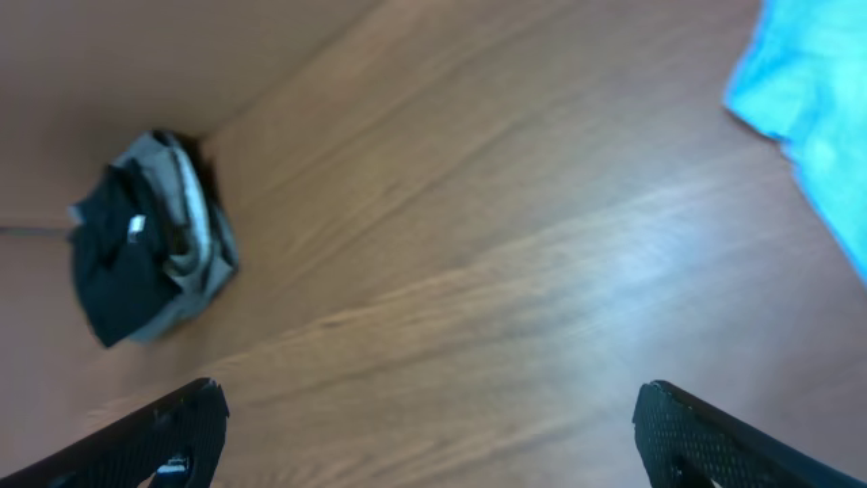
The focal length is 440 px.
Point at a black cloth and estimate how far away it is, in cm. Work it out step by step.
Position in the image: (125, 289)
Edges: (103, 175), (136, 330)
Size in the image = √((136 − 103)² + (330 − 175)²) = 158 px
Actual size ≈ 23.5 cm
Depth = focal length × actual size ÷ size in the image = 440 × 23.5 ÷ 158 = 65.4 cm
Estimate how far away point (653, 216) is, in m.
0.370
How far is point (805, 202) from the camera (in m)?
0.318
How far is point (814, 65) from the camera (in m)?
0.311
